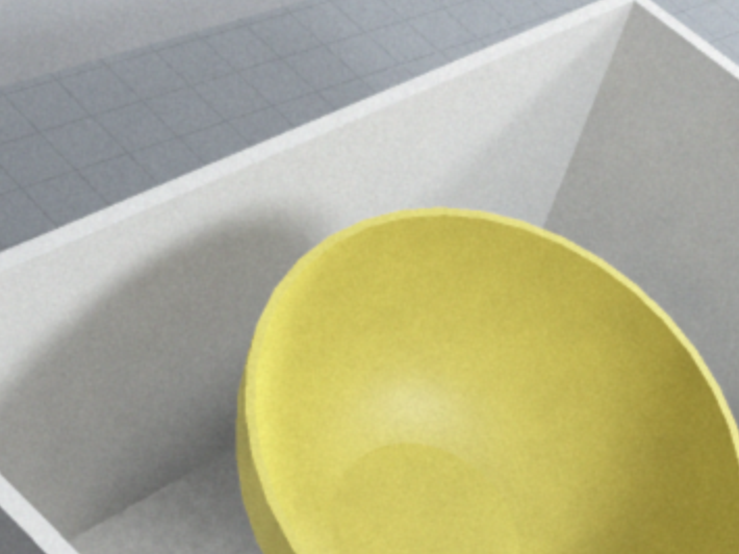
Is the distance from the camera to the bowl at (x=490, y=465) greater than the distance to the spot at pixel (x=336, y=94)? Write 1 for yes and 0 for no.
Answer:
0
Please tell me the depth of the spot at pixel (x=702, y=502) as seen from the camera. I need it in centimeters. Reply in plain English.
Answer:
The camera depth at the spot at pixel (x=702, y=502) is 61.6 centimetres.
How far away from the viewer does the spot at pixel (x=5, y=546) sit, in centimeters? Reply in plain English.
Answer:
The camera is separated from the spot at pixel (x=5, y=546) by 51.6 centimetres.
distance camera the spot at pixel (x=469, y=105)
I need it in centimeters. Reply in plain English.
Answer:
The spot at pixel (x=469, y=105) appears at a camera distance of 72.6 centimetres.
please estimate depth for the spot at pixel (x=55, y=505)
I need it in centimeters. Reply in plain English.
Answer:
The spot at pixel (x=55, y=505) is at a depth of 69.0 centimetres.
